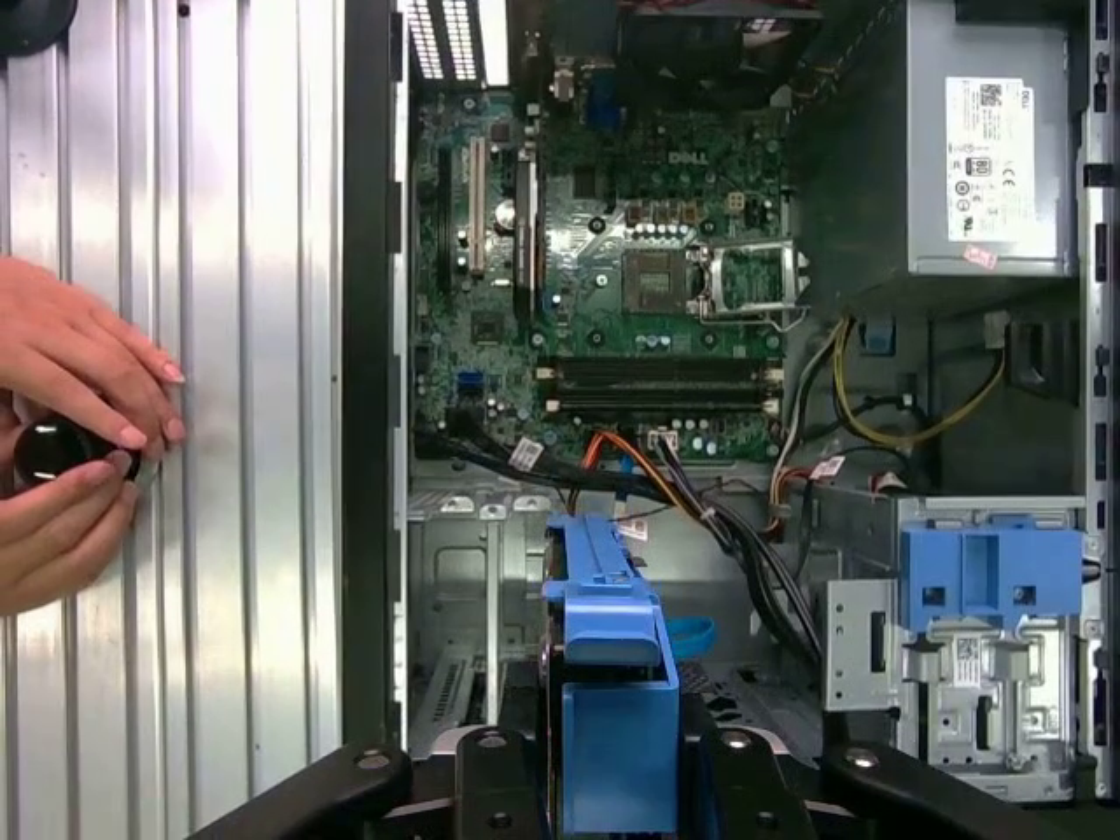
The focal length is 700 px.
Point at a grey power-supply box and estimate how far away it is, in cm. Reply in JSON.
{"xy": [935, 156], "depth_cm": 32.5}
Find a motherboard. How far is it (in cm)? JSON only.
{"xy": [604, 270], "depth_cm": 45.9}
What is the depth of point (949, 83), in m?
0.325
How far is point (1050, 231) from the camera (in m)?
0.325
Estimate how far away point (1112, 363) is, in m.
0.317
